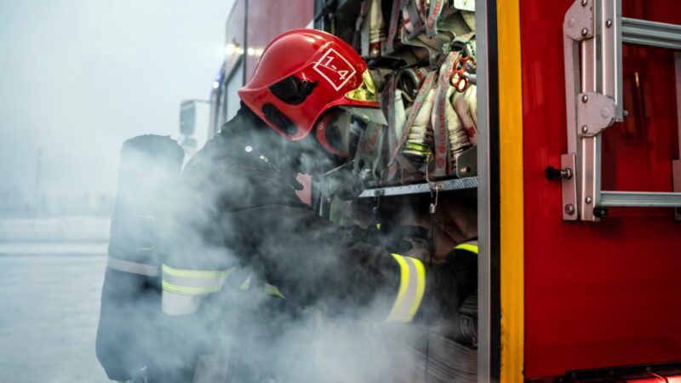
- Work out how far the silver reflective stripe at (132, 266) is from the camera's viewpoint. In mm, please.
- 1130mm
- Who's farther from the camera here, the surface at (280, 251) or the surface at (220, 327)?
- the surface at (220, 327)
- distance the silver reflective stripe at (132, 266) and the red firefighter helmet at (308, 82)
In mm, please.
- 565mm
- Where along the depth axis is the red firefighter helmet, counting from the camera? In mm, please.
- 1238mm
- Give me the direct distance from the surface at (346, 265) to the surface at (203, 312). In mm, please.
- 341mm
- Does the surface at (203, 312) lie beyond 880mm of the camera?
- yes
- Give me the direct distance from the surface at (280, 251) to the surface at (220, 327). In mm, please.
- 297mm
